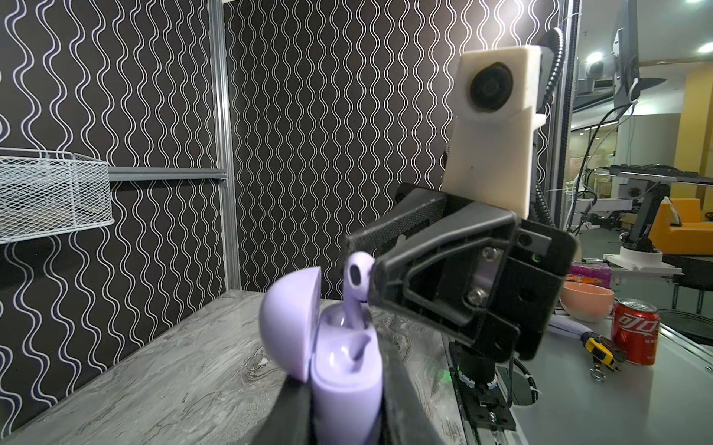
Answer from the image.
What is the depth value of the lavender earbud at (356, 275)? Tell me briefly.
The depth of the lavender earbud at (356, 275) is 3.6 inches.
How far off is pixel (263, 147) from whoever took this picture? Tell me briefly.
The camera's distance to pixel (263, 147) comes out to 34.6 inches.
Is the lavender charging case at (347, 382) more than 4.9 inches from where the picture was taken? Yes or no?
No
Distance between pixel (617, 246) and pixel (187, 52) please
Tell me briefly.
The straight-line distance between pixel (617, 246) and pixel (187, 52) is 71.9 inches.
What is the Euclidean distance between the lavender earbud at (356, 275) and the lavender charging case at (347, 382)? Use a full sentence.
Taking depth into account, the lavender earbud at (356, 275) and the lavender charging case at (347, 382) are 1.3 inches apart.
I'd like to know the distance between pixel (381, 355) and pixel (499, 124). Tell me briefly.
The distance separating pixel (381, 355) and pixel (499, 124) is roughly 4.6 inches.
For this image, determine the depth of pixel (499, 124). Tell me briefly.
The distance between the lens and pixel (499, 124) is 5.0 inches.
